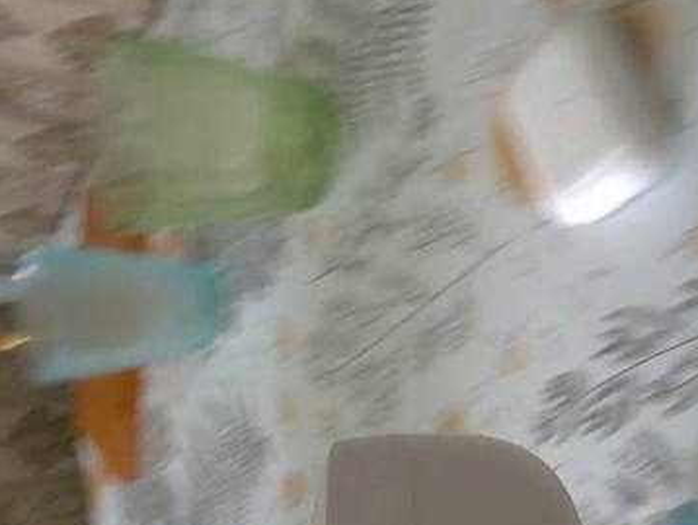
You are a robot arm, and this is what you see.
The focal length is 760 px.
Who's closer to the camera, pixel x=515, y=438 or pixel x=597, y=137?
pixel x=597, y=137
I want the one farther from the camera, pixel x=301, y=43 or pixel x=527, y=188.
pixel x=301, y=43
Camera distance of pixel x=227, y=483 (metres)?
0.478 m
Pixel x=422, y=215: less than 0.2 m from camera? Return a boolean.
false
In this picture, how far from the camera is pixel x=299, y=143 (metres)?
0.347 m
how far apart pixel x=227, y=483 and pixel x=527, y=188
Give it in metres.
0.304 m
